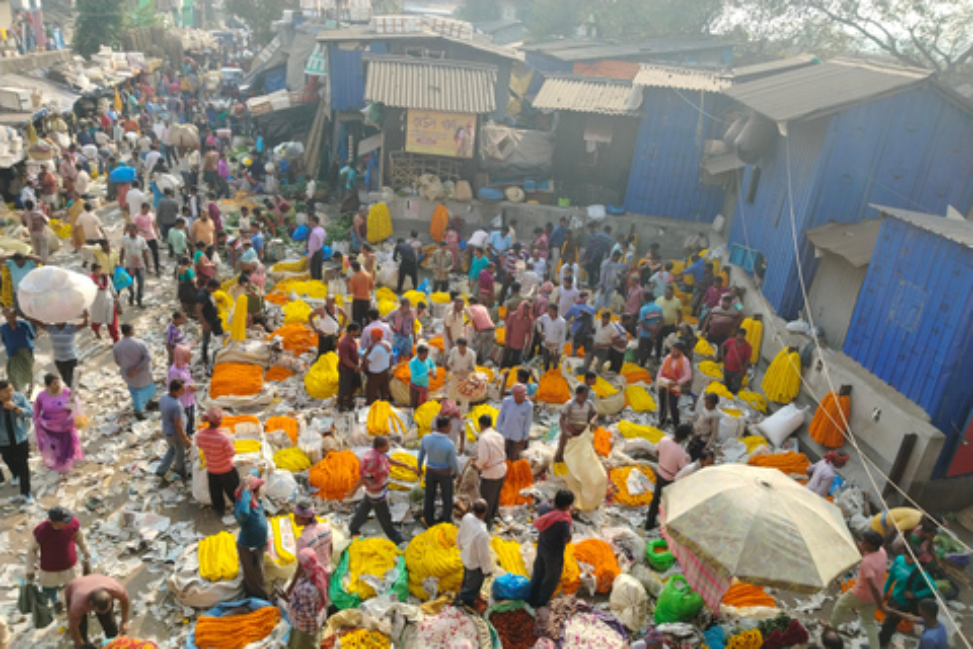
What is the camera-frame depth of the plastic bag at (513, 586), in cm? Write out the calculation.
Edges: (491, 586), (530, 586)
True size across the line of sight ~ 34.3 cm
Size in pixels = 530 - 491 = 39 px
Focal length ~ 690 px
Depth = focal length * true size / size in pixels = 690 * 34.3 / 39 = 606.8 cm
